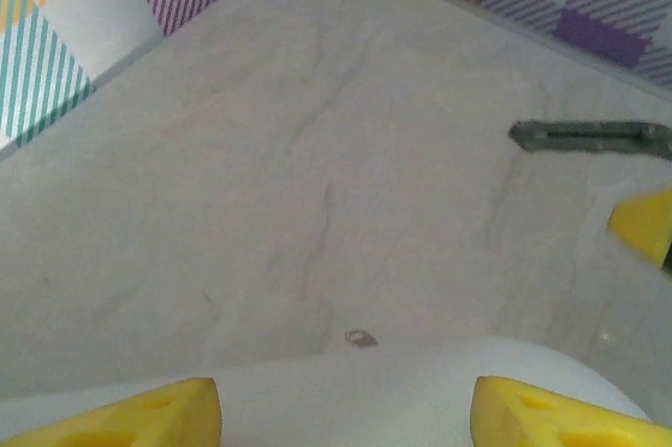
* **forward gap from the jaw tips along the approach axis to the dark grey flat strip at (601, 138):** 11.7 in
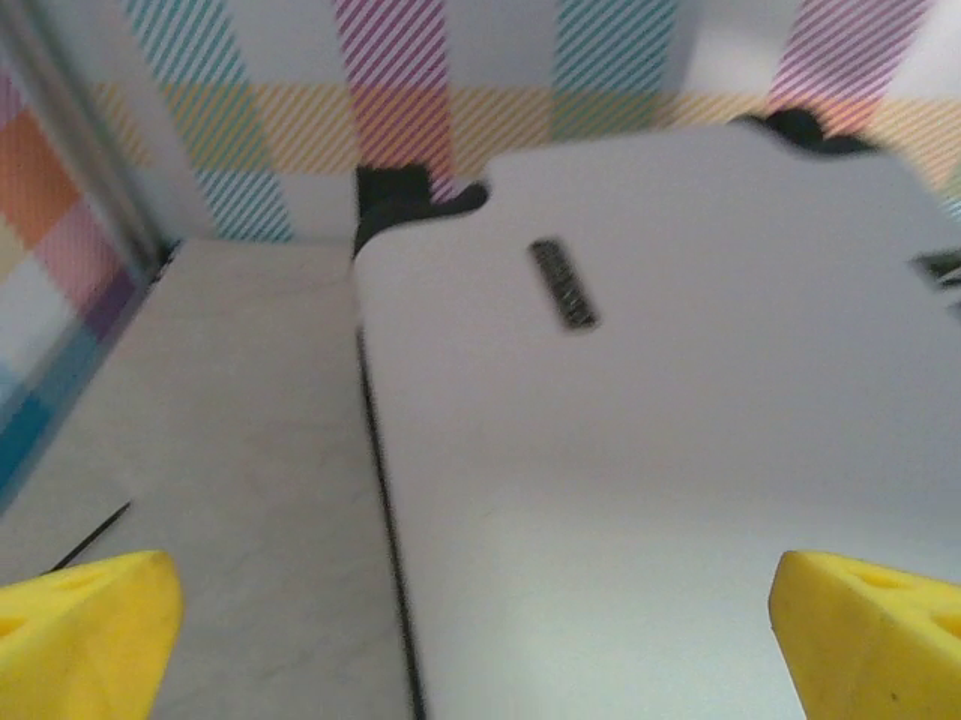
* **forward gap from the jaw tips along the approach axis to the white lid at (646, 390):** 5.0 in
